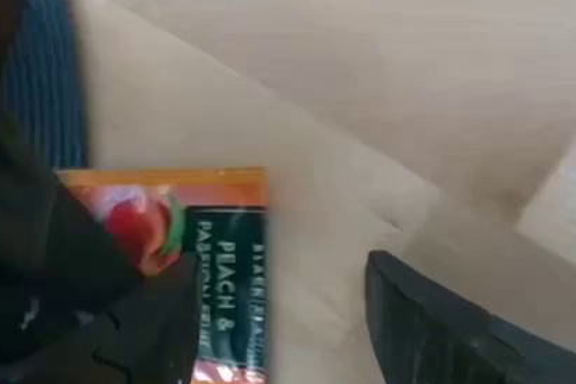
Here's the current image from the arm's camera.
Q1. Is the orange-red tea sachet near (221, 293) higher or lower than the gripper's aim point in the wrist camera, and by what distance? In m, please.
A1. 0.012 m down.

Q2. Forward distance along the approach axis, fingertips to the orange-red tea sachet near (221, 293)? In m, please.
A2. 0.008 m.

